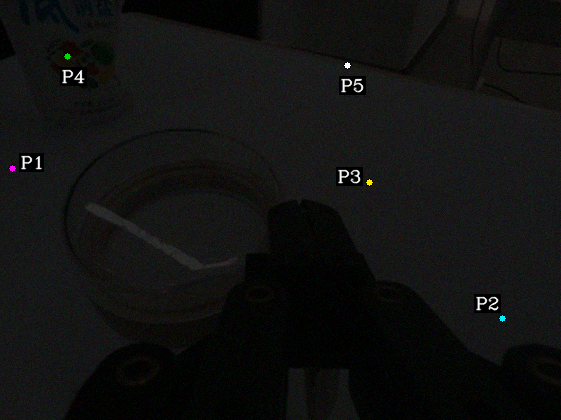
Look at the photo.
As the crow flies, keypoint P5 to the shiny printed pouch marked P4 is 29 cm.
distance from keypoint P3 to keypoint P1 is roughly 30 cm
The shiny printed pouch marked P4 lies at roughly 31 cm from the camera.
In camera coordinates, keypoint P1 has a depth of 31 cm.
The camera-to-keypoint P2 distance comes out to 22 cm.
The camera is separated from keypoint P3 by 30 cm.
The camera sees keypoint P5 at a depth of 44 cm.
